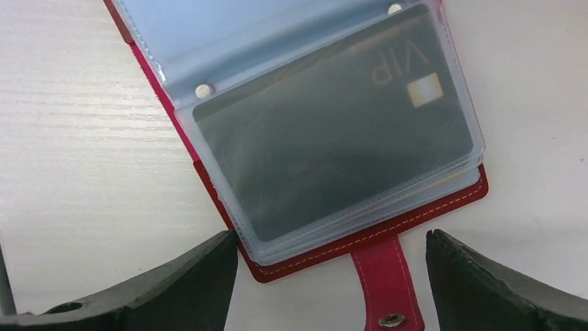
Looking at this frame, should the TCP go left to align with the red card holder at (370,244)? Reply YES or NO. NO
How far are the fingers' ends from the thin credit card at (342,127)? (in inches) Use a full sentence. The distance separating the thin credit card at (342,127) from the fingertips is 1.8 in.
